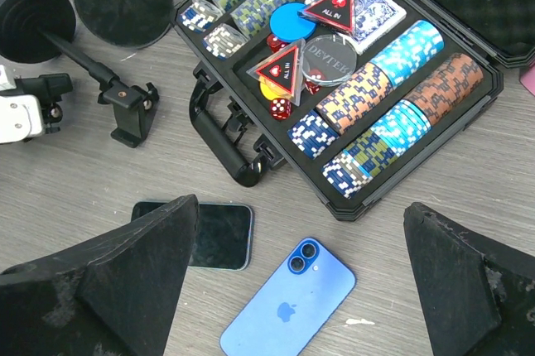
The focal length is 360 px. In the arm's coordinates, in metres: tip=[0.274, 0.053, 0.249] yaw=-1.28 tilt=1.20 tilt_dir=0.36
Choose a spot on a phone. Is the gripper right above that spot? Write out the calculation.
Phone: at (310, 285)
Where the gripper would land: (344, 250)
Gap right in the picture ≈ -0.036 m
Gap up in the picture ≈ -0.034 m
Picture right, in the arm's axes = (cos(yaw), sin(yaw)) = (cos(-1.28), sin(-1.28)) = (0.287, -0.958)
Picture up, in the arm's axes = (-sin(yaw), cos(yaw)) = (0.958, 0.287)
Move = gap right × picture right + gap up × picture up = -0.036 × (0.287, -0.958) + (-0.034) × (0.958, 0.287) = (-0.043, 0.025) m
Goal = tip + move = (0.274, 0.053) + (-0.043, 0.025) = (0.231, 0.078) m
Length of the move = √((-0.043)² + 0.025²) = 0.050 m
Lined up (within 0.02 m)? 0.050 ≥ 0.02, so no
